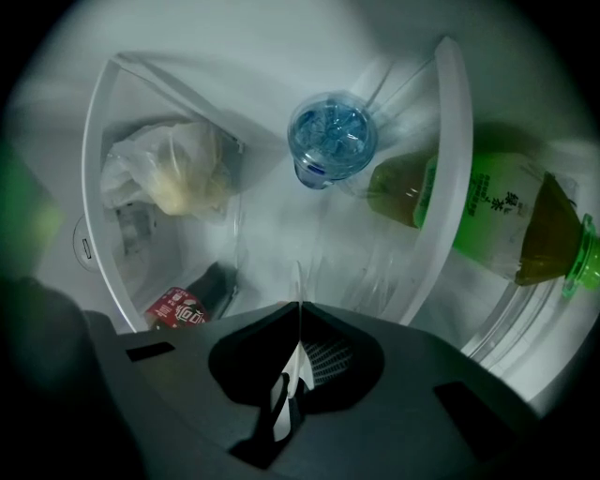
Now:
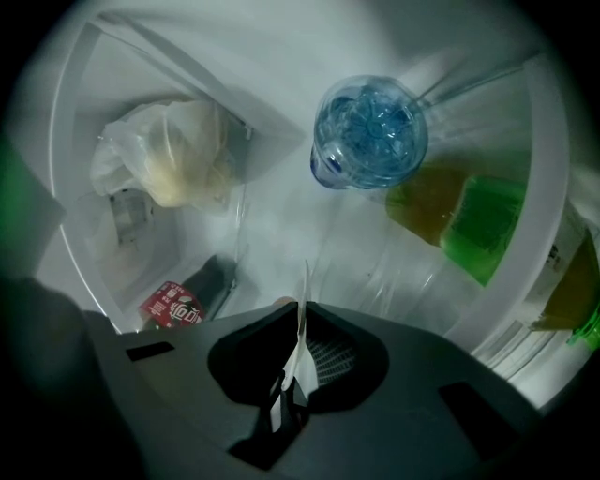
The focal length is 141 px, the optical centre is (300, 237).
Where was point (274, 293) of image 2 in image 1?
[274, 297]
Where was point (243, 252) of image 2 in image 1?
[242, 258]
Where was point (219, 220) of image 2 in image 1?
[219, 229]
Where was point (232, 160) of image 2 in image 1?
[228, 173]
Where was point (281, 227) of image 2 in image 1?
[276, 230]
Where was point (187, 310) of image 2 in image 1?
[192, 313]
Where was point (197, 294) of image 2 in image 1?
[201, 299]
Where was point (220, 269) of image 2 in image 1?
[222, 276]
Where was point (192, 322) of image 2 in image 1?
[197, 323]
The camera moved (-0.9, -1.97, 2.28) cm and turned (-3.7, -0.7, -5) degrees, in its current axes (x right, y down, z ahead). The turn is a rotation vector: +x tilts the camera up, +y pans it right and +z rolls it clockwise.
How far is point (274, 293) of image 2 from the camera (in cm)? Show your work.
Same point in image 1: (274, 297)
Lens distortion: small
Without the rotation = (274, 297) rotated by (3.7, 0.7, 5) degrees = (272, 284)
Disparity in y = 284 - 293 = -9 px, too small to triangulate
Depth by eye ≈ 39.2 cm
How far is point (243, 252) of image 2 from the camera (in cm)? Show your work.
Same point in image 1: (242, 258)
Lens distortion: small
Without the rotation = (242, 258) rotated by (3.7, 0.7, 5) degrees = (243, 244)
Disparity in y = 244 - 252 = -8 px, too small to triangulate
Depth by eye ≈ 34.6 cm
